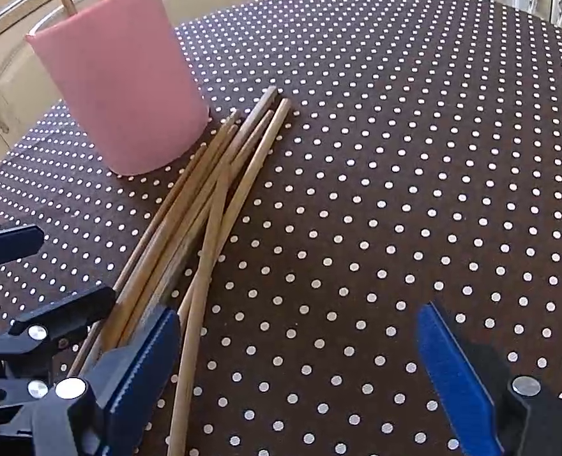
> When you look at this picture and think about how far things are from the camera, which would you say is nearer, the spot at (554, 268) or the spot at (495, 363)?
The spot at (495, 363)
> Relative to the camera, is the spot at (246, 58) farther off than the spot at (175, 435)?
Yes
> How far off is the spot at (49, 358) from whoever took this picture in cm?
Approx. 12.1 centimeters
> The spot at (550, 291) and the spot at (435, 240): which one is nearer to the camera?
The spot at (550, 291)
